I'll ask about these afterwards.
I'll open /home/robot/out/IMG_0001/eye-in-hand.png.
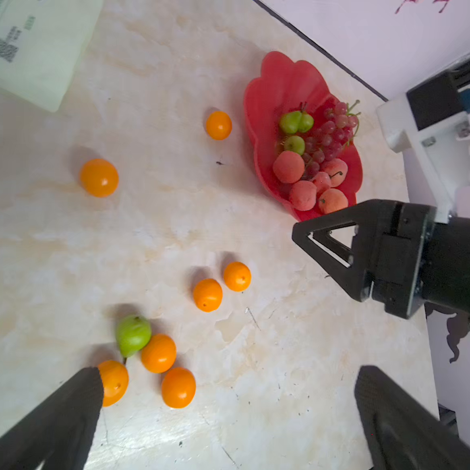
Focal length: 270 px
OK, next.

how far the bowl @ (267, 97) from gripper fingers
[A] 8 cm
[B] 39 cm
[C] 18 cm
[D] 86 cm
[B] 39 cm
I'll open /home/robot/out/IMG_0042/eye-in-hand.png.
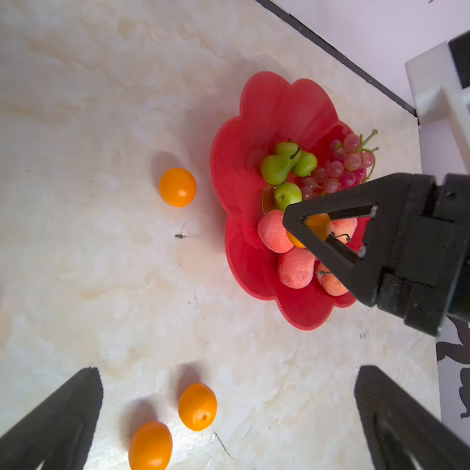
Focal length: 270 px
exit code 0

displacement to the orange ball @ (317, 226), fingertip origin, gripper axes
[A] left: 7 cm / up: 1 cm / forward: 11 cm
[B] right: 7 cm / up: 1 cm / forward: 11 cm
[B] right: 7 cm / up: 1 cm / forward: 11 cm
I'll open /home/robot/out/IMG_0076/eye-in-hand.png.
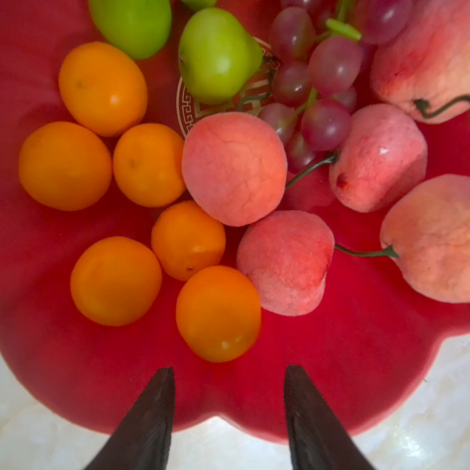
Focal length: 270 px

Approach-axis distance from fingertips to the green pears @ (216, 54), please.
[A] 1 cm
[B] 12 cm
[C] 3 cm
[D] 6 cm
[D] 6 cm
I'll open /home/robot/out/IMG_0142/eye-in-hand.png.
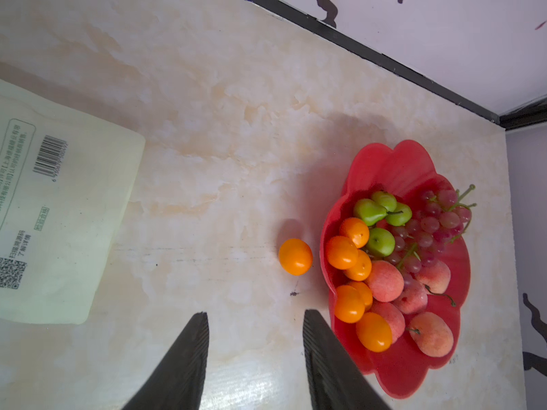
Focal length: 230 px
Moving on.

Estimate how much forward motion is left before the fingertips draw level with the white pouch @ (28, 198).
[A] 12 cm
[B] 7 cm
[B] 7 cm
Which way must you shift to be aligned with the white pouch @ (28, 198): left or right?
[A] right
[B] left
[B] left
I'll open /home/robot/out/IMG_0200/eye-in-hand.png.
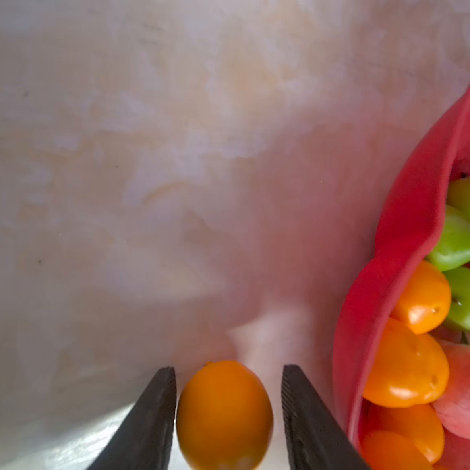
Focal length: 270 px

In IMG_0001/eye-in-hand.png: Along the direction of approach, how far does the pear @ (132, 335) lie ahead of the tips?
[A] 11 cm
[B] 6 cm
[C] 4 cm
[A] 11 cm
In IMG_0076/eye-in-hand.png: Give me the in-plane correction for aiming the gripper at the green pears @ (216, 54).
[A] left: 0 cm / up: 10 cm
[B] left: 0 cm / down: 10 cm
[A] left: 0 cm / up: 10 cm
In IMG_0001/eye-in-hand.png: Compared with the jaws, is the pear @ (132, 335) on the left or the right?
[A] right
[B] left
[B] left
